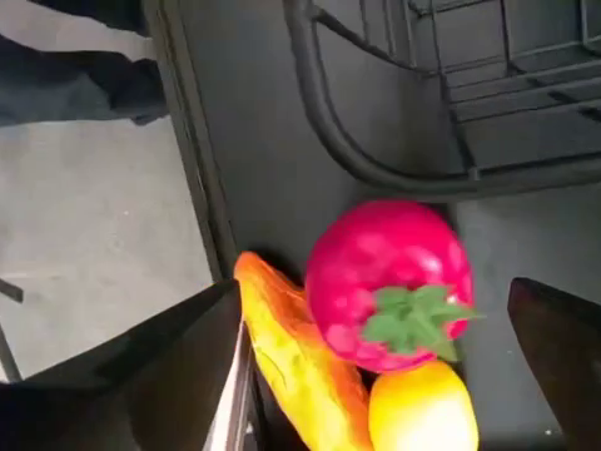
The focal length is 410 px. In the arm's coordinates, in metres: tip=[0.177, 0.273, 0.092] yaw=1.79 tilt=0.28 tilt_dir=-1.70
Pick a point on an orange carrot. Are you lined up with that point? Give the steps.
Orange carrot: pixel (293, 365)
Where the gripper would land: (403, 248)
Offset right in the image ~ -0.054 m
Offset up in the image ~ -0.071 m
Image right, in the arm's axes = (cos(yaw), sin(yaw)) = (cos(1.79), sin(1.79)) = (-0.217, 0.976)
Image up, in the arm's axes = (-sin(yaw), cos(yaw)) = (-0.976, -0.217)
Move = offset right * image right + offset up * image up = -0.054 * (-0.217, 0.976) + (-0.071) * (-0.976, -0.217) = (0.081, -0.037) m
Target = tip + move = (0.177, 0.273) + (0.081, -0.037) = (0.258, 0.236) m
Distance to move = sqrt(0.081**2 + (-0.037)**2) = 0.089 m
Lined up (within 0.02 m)? 0.089 >= 0.02, so no
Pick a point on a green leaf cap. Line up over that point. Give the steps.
Green leaf cap: pixel (412, 318)
Where the gripper would land: (403, 248)
Offset right in the image ~ 0.005 m
Offset up in the image ~ -0.024 m
Image right, in the arm's axes = (cos(yaw), sin(yaw)) = (cos(1.79), sin(1.79)) = (-0.217, 0.976)
Image up, in the arm's axes = (-sin(yaw), cos(yaw)) = (-0.976, -0.217)
Move = offset right * image right + offset up * image up = 0.005 * (-0.217, 0.976) + (-0.024) * (-0.976, -0.217) = (0.022, 0.010) m
Target = tip + move = (0.177, 0.273) + (0.022, 0.010) = (0.199, 0.283) m
Distance to move = sqrt(0.022**2 + 0.010**2) = 0.024 m
Lined up before moving (within 0.02 m)? 0.024 >= 0.02, so no
